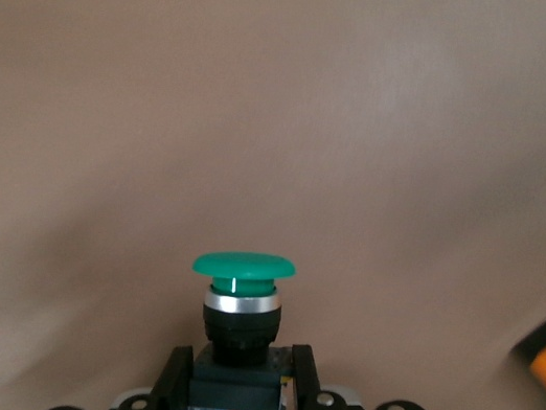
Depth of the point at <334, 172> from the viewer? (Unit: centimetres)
about 36.2 cm
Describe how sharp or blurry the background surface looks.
Soft and somewhat blurry
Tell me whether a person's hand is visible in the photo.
No, none is visible.
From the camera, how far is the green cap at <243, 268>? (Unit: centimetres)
about 14.2 cm
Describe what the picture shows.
A green mushroom-shaped button with a silver ring and black base sits at the bottom center between black gripper parts, against a plain beige-brown surface, with a black and orange object partly visible at the right edge.
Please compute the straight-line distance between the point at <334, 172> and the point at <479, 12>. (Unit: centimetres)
about 18.8 cm
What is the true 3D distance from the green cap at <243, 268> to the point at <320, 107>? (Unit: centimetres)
about 25.2 cm
